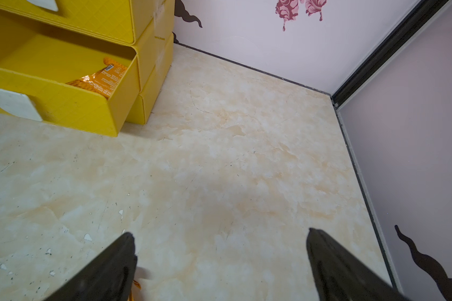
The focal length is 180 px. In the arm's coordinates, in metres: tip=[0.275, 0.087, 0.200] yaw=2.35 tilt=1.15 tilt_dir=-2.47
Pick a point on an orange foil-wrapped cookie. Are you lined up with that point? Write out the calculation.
Orange foil-wrapped cookie: at (101, 82)
Going straight down, the gripper lands at: (190, 272)
Error right in the image ≈ -0.157 m
Error up in the image ≈ 0.193 m
Image right, in the arm's axes = (cos(yaw), sin(yaw)) = (cos(2.35), sin(2.35)) = (-0.703, 0.711)
Image up, in the arm's axes = (-sin(yaw), cos(yaw)) = (-0.711, -0.703)
Move = error right × image right + error up × image up = -0.157 × (-0.703, 0.711) + 0.193 × (-0.711, -0.703) = (-0.027, -0.247) m
Target = tip + move = (0.275, 0.087) + (-0.027, -0.247) = (0.248, -0.160) m
Distance to move = √((-0.027)² + (-0.247)²) = 0.248 m
Lined up (within 0.02 m)? 0.248 ≥ 0.02, so no
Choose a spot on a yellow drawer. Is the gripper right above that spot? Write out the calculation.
Yellow drawer: at (147, 97)
Going straight down, the gripper lands at: (190, 272)
Error right in the image ≈ -0.108 m
Error up in the image ≈ 0.229 m
Image right, in the arm's axes = (cos(yaw), sin(yaw)) = (cos(2.35), sin(2.35)) = (-0.703, 0.711)
Image up, in the arm's axes = (-sin(yaw), cos(yaw)) = (-0.711, -0.703)
Move = error right × image right + error up × image up = -0.108 × (-0.703, 0.711) + 0.229 × (-0.711, -0.703) = (-0.087, -0.238) m
Target = tip + move = (0.275, 0.087) + (-0.087, -0.238) = (0.188, -0.151) m
Distance to move = √((-0.087)² + (-0.238)²) = 0.253 m
Lined up (within 0.02 m)? 0.253 ≥ 0.02, so no
